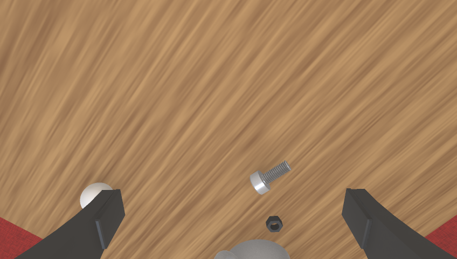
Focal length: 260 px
> Tool frame: the nut's up/down offset from the tool axis? Round it. Answer in a sentence.
To bring the jaws onto the nut vertically in the wrist view, the gripper should travel 14 cm down.
> Looking at the image, is the nut situated on the gripper's left or right? Answer in a sentence.
Relative to my fingers, the nut is on my right.
> How far should you strafe to line up with the bolt? Round it. Answer in a sentence.
With respect to the gripper tips, the lateral displacement of the bolt is 4 cm right.
> Do we move right or left to line up with the spot at pixel (89, 136)? Answer in a sentence.
The side of the gripper that the spot at pixel (89, 136) is on is the left.
> Say the depth of the nut. Round it. Answer in a sentence.
The nut is at a depth of 30 cm.
> What would it take, sideways and vertically, for the arm to point at the spot at pixel (420, 12)? Round it. Answer in a sentence.
To face the spot at pixel (420, 12) head-on, the hand should translate 16 cm right and 9 cm up.
> The spot at pixel (375, 53), left or right of the fingertips, and how much? Round it. Answer in a sentence.
The side-to-side move that centers the gripper on the spot at pixel (375, 53) is 13 cm right.
